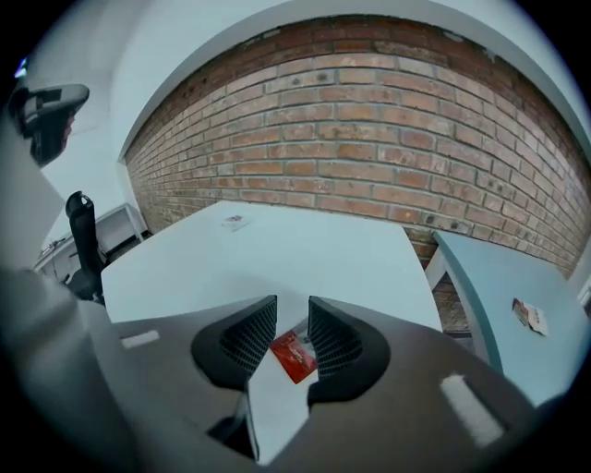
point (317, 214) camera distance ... 45.9 centimetres
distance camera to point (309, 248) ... 30.6 centimetres
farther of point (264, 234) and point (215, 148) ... Point (215, 148)
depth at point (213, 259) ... 27.8 centimetres
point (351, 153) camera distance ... 35.4 centimetres
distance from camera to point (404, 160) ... 30.3 centimetres
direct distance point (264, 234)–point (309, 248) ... 13.0 centimetres
